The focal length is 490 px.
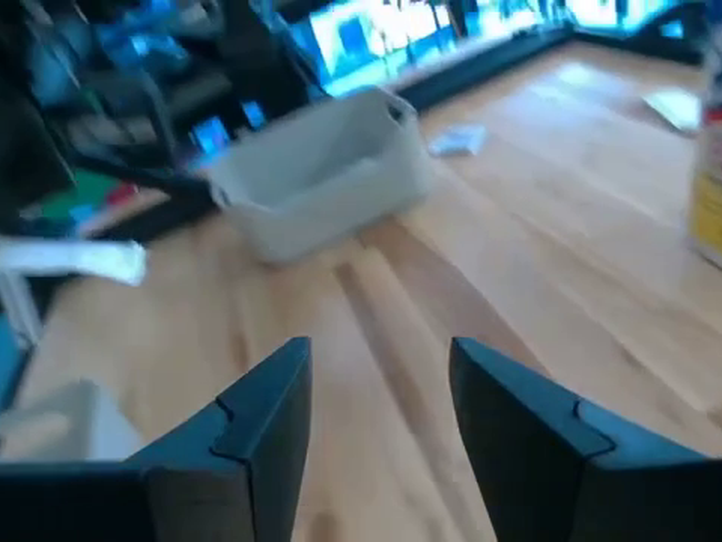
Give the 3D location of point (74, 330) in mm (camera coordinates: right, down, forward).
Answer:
(-302, 63, 498)

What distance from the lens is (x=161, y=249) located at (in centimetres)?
57.2

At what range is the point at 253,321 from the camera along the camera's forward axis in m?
0.413

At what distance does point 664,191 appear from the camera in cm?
36.9

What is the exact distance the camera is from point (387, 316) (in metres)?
0.364

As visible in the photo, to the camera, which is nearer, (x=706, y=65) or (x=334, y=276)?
(x=706, y=65)

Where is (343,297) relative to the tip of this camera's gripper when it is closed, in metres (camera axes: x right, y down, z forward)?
(-0.020, 0.003, 0.287)

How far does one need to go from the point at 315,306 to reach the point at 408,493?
7.04 inches

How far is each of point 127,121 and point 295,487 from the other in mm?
242

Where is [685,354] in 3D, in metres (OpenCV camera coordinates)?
(0.175, 0.045, 0.268)

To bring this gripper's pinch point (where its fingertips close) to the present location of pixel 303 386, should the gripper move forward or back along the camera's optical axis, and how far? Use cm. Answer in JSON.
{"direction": "back", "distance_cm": 2.1}

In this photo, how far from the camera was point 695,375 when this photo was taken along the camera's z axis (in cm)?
25.8

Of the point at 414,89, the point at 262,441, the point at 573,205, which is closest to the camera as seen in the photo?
the point at 262,441

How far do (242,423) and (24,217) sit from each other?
251 millimetres

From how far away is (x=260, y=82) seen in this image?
544 mm

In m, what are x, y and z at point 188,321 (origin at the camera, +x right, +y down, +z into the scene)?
(-0.159, 0.046, 0.442)

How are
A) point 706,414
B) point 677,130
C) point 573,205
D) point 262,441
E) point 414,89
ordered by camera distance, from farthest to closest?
1. point 414,89
2. point 677,130
3. point 573,205
4. point 706,414
5. point 262,441

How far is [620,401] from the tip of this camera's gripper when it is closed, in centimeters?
20.5

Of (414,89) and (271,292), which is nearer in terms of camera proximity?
(271,292)

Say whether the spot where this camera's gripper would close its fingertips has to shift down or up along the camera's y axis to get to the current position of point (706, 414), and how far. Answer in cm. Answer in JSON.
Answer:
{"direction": "down", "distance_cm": 5.1}

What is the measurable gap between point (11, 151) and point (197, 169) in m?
0.389

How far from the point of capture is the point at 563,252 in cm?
35.5

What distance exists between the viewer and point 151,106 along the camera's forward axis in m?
0.253

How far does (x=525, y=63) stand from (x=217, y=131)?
53.4cm

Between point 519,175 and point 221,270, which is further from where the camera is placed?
point 221,270

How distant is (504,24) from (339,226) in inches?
18.76

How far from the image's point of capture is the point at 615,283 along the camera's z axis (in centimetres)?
31.9
